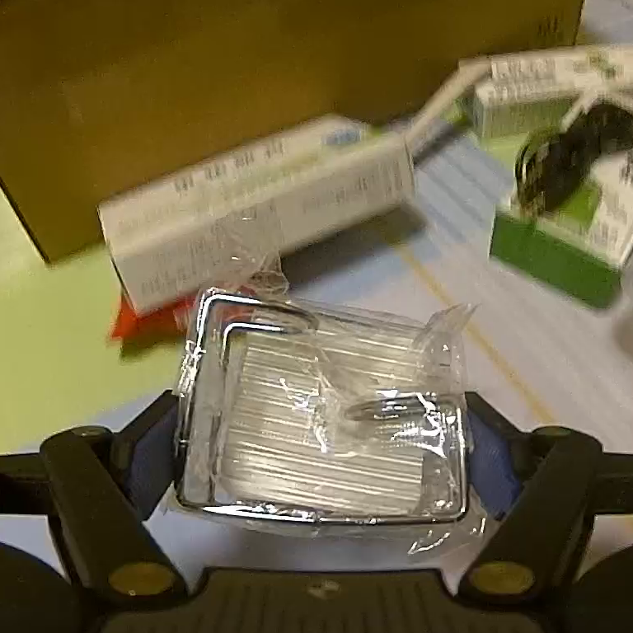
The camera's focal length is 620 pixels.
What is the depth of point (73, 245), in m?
0.270
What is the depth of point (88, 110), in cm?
22.5
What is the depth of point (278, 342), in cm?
15.0
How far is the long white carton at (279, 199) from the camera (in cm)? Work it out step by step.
Real size ≈ 12.1 cm
Edge pixels: (114, 266), (408, 148)
Apparent size = sqrt((408 - 114)^2 + (266 - 148)^2) = 317 px
Depth = focal length * real size / apparent size = 620 * 12.1 / 317 = 23.7 cm
